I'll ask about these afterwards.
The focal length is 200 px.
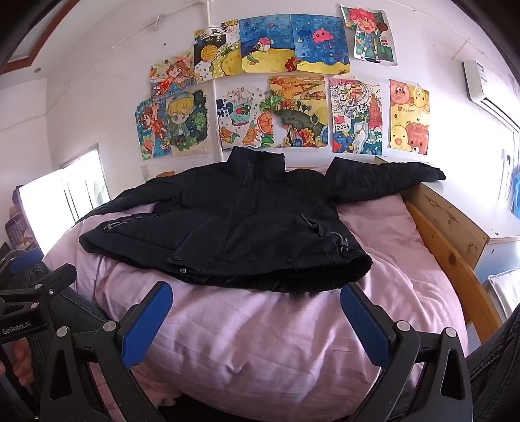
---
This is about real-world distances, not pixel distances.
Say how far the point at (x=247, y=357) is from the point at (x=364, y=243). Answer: 32.5cm.
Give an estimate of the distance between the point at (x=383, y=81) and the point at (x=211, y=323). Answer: 94.8cm.
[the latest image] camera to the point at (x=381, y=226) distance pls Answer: 38.2cm.
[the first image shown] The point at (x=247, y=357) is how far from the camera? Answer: 14.7cm.
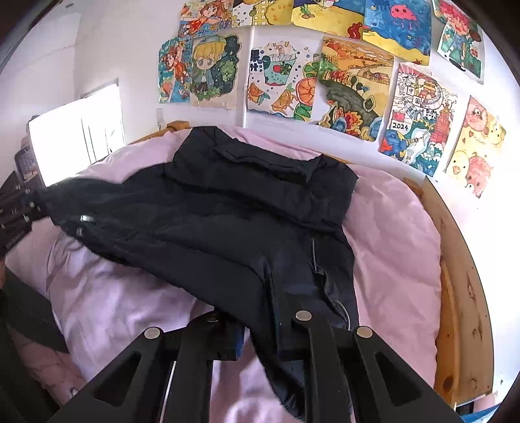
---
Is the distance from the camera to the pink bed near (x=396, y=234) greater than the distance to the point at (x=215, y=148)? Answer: No.
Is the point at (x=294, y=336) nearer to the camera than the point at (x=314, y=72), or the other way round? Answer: The point at (x=294, y=336).
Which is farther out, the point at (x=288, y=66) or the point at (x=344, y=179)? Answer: The point at (x=288, y=66).
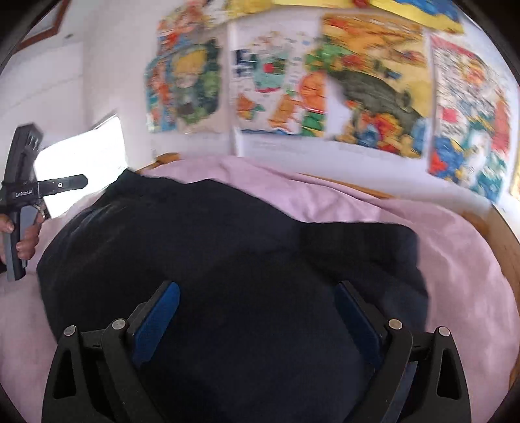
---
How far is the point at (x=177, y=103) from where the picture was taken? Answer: 60.5cm.
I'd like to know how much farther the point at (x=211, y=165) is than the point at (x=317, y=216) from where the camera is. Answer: 13.5cm.
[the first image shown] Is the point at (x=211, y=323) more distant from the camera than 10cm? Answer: Yes.
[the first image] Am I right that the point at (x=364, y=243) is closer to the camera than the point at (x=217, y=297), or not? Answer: No.
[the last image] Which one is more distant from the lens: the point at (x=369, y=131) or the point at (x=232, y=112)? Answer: The point at (x=232, y=112).
